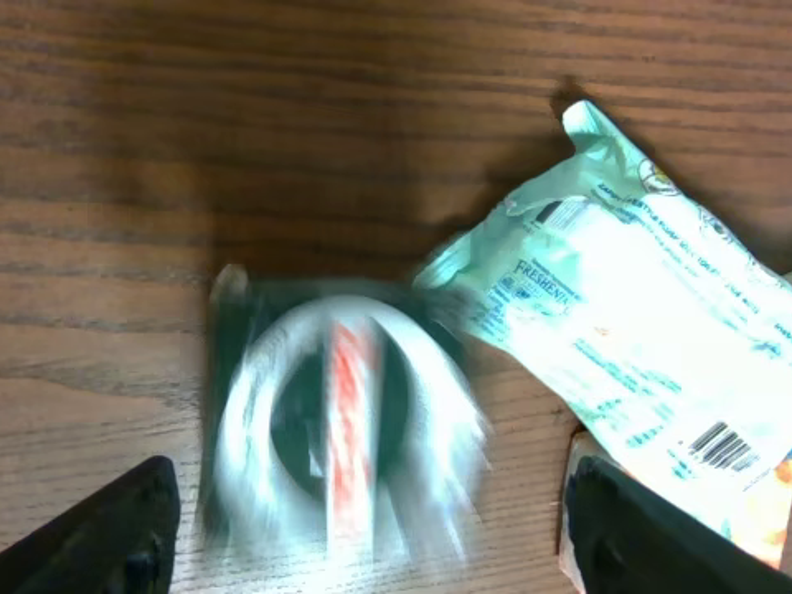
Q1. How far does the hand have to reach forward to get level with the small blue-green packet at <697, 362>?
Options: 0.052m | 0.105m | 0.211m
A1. 0.052m

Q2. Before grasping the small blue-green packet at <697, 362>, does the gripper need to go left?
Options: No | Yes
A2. No

